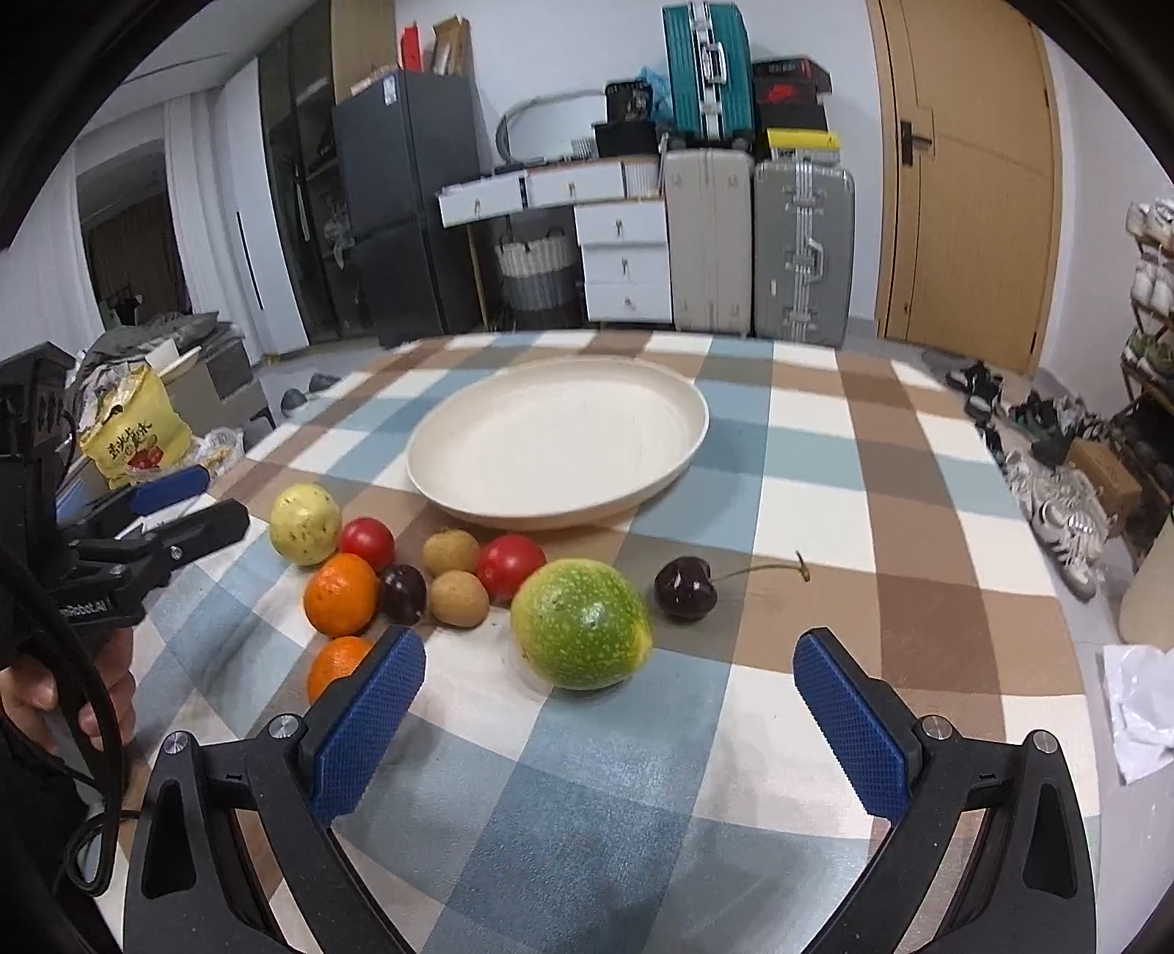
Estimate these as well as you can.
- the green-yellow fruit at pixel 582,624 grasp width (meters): 0.05
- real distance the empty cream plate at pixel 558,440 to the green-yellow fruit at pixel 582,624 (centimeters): 22
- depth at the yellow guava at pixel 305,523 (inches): 9
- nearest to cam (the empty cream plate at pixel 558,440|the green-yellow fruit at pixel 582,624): green-yellow fruit
